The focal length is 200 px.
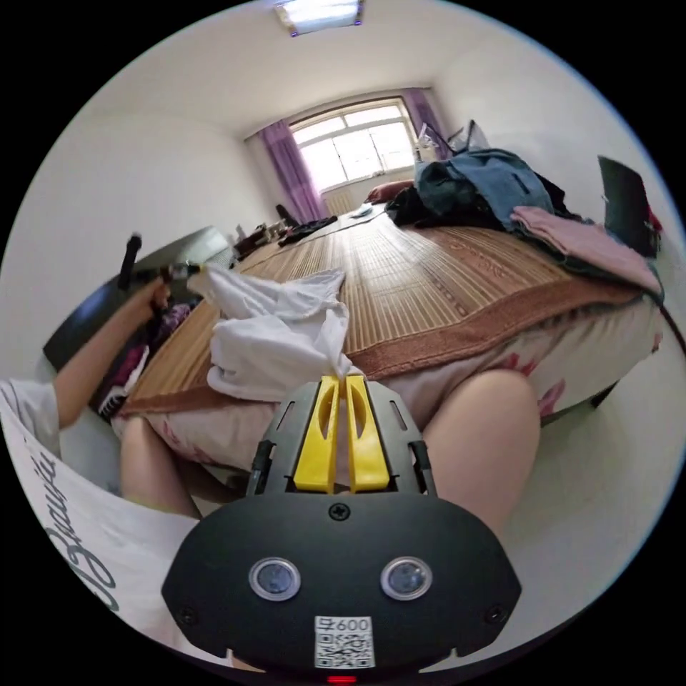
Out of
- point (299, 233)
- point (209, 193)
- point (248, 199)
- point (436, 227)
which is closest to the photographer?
point (436, 227)

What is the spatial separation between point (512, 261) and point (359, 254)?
52.8 cm

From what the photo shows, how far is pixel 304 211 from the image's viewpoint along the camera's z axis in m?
3.985

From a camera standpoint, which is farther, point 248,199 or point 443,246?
point 248,199

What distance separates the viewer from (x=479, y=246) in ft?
1.329

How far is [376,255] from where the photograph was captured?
25.66 inches

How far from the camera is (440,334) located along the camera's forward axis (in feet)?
0.975

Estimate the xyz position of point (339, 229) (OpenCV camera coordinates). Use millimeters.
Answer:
(-25, -857, 1274)

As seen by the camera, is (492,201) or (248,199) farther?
(248,199)

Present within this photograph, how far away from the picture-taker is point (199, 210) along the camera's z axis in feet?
6.033

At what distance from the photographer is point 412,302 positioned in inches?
15.29

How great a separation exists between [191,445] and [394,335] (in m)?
0.593

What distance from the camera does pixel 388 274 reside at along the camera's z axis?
0.516m

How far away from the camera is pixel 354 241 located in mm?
881

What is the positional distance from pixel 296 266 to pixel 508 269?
84.0cm

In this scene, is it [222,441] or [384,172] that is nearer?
[222,441]

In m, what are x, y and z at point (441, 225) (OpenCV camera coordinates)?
(0.367, -0.469, 0.618)

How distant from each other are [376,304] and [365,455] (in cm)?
39.0

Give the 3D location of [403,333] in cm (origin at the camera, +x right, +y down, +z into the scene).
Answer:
(10.2, -3.0, 33.3)

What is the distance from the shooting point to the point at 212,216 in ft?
6.838

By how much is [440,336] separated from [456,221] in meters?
0.586

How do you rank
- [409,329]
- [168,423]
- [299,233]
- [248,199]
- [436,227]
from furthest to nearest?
[248,199]
[299,233]
[436,227]
[168,423]
[409,329]

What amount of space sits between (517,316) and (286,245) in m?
1.711
